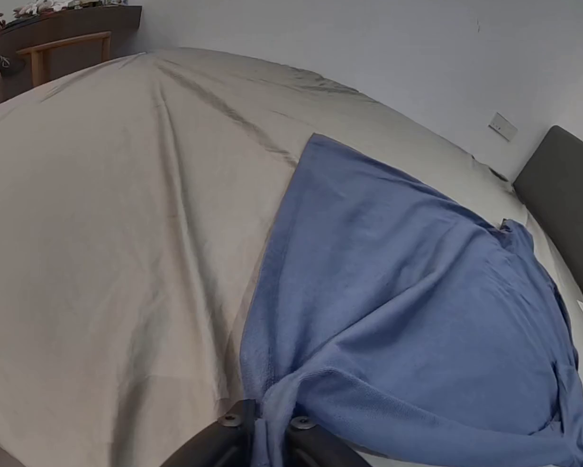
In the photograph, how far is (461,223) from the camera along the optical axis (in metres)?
0.410

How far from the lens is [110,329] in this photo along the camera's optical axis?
0.473 feet

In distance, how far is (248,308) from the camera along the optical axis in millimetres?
187

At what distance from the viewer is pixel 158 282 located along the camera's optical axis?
0.182 meters

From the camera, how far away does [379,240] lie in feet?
0.945

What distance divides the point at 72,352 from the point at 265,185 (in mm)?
254

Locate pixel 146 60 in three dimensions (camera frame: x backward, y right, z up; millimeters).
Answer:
(-773, -497, 657)

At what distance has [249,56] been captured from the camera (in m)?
1.197

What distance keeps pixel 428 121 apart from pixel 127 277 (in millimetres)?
1494

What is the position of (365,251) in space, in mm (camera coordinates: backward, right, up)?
(-265, 74, -16)

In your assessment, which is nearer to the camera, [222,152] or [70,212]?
[70,212]

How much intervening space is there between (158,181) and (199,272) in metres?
0.131

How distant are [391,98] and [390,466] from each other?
4.749ft

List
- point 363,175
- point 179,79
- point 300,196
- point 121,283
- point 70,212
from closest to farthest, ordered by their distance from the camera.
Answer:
point 121,283 → point 70,212 → point 300,196 → point 363,175 → point 179,79

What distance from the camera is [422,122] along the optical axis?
125.1 centimetres

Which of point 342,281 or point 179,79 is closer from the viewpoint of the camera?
point 342,281

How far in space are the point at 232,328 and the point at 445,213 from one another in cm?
40.7

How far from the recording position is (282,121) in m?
0.508

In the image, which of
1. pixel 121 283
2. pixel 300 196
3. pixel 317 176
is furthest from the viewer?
pixel 317 176

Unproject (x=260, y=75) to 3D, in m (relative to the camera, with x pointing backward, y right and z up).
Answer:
(-0.845, -0.095, 0.553)

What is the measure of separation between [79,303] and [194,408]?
0.368ft

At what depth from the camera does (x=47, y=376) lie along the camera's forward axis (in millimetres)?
105

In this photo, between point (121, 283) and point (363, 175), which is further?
point (363, 175)
